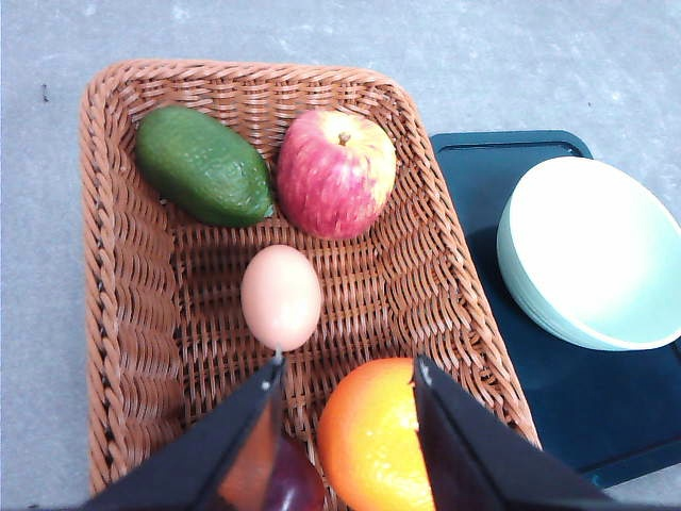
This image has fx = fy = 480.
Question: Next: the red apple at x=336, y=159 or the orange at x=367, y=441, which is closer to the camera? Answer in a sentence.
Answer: The orange is closest.

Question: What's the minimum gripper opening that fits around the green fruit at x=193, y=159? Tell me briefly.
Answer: Maybe 2.1 inches.

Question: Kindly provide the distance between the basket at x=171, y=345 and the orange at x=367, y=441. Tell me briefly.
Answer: Roughly 4.6 inches.

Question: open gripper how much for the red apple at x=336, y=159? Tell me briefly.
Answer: Best guess: 2.6 inches.

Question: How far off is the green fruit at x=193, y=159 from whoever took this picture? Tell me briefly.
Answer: Close to 10.2 inches.

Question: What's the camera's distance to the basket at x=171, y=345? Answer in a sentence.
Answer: I'd estimate 10.2 inches.

